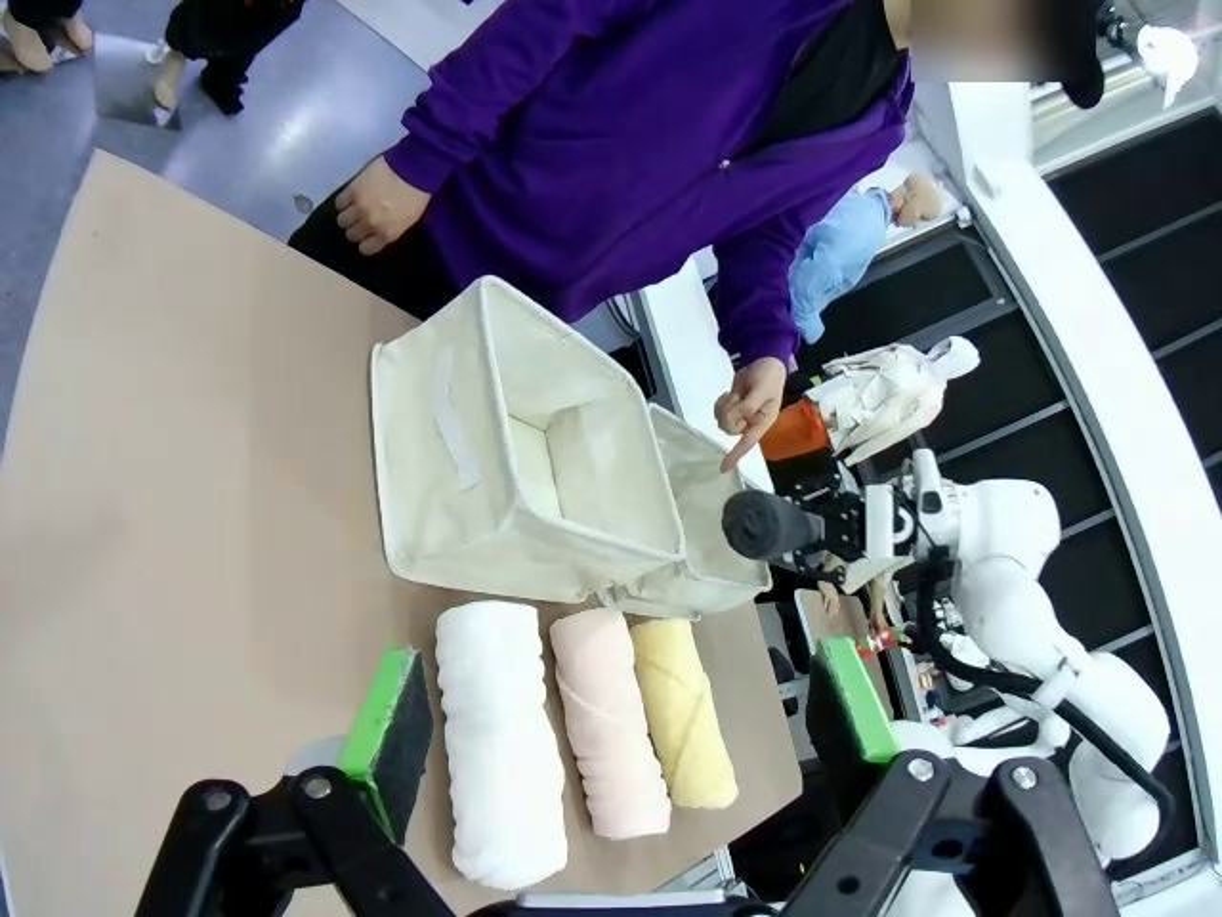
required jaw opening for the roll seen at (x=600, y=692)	7.0cm
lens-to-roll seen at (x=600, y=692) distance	60.0cm
